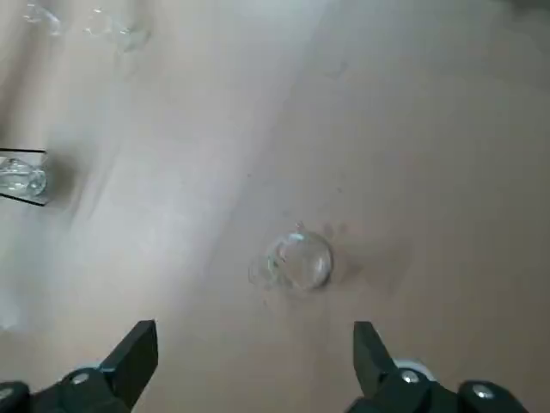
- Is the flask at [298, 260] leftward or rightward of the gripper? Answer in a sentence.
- In this image, the flask at [298, 260] sits on the gripper's right.
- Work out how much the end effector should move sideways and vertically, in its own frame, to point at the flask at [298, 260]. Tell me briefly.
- Shift 4.0 cm to the right and 6.1 cm down.
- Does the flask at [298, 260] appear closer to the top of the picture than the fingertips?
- Yes.
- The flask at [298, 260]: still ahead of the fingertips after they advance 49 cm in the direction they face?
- no
